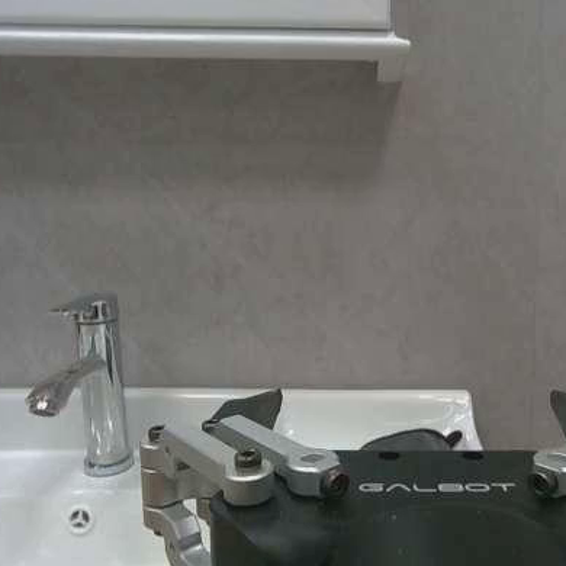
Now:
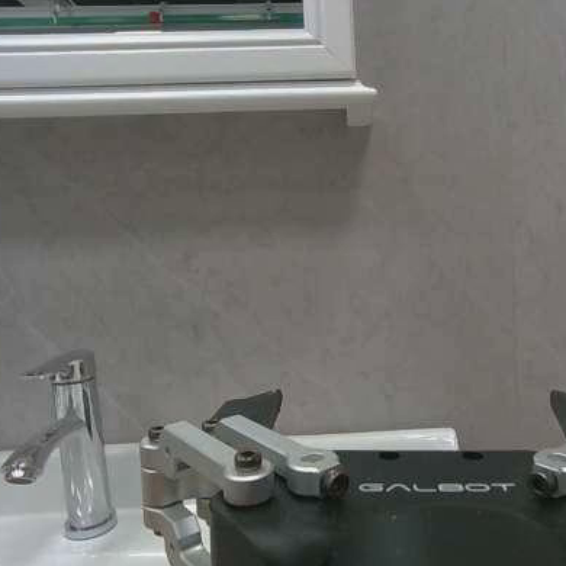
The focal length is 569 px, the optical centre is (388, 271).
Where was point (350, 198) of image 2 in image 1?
[376, 154]
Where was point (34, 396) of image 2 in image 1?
[58, 337]
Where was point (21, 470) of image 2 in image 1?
[44, 402]
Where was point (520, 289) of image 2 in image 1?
[543, 256]
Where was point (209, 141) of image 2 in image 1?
[237, 90]
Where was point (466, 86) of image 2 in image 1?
[500, 45]
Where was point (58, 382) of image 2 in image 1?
[82, 321]
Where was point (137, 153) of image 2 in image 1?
[164, 99]
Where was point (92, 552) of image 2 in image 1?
[109, 488]
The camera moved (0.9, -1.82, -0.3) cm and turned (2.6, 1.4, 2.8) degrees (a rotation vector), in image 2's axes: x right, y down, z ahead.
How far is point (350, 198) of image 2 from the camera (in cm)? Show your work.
Same point in image 1: (376, 154)
Lens distortion: small
Without the rotation = (376, 154) rotated by (-2.6, -1.4, -2.8) degrees = (357, 182)
Shift in y = 182 - 198 = -16 px
Pixels from centre = 182 - 271 = -89 px
Depth = (focal length * move down - pixels from centre * move ahead) / shift = (569 * (-1.82) - (-89) * (-0.3)) / (-16) = (-1035.58 - 26.7) / (-16) = -1062.28 / (-16) = 66.4 cm
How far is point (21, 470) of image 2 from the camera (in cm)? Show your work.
Same point in image 1: (44, 402)
Lens distortion: small
Without the rotation = (44, 402) rotated by (-2.6, -1.4, -2.8) degrees = (28, 449)
Shift in y = 449 - 470 = -21 px
Pixels from centre = 449 - 271 = 178 px
Depth = (focal length * move down - pixels from centre * move ahead) / shift = (569 * (-1.82) - 178 * (-0.3)) / (-21) = (-1035.58 - (-53.4)) / (-21) = -982.18 / (-21) = 46.8 cm
